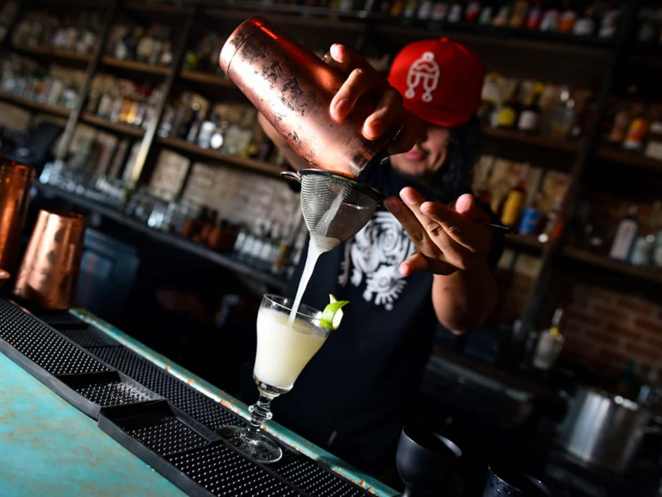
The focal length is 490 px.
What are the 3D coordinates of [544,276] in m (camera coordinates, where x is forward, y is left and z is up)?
(2.58, -1.12, -0.15)

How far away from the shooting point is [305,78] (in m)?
0.91

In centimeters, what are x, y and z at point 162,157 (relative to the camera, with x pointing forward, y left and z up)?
(434, 149, 80)

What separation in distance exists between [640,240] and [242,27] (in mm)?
2458

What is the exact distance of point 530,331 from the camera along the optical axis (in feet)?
8.78

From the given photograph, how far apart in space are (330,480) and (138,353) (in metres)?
0.57

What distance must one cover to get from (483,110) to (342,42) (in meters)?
1.24

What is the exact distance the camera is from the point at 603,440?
2.04 meters

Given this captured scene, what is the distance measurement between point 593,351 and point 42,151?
4552mm

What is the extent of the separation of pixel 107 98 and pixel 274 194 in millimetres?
1915

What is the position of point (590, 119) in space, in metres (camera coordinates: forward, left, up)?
(2.59, -1.37, 0.68)

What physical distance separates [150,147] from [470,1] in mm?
2565

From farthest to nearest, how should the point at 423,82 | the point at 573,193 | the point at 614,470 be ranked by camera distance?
the point at 573,193, the point at 614,470, the point at 423,82

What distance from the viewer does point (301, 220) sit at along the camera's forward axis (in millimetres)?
3660

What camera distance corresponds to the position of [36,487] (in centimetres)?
60

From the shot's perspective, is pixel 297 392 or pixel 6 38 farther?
pixel 6 38

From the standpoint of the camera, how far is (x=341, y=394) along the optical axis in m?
1.43

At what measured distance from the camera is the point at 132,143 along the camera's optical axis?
463 centimetres

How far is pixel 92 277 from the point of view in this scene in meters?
2.87

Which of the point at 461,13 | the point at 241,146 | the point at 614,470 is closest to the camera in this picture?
the point at 614,470

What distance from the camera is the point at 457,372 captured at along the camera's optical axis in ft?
7.95

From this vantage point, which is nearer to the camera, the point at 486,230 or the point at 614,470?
the point at 486,230

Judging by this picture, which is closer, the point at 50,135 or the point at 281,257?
the point at 281,257
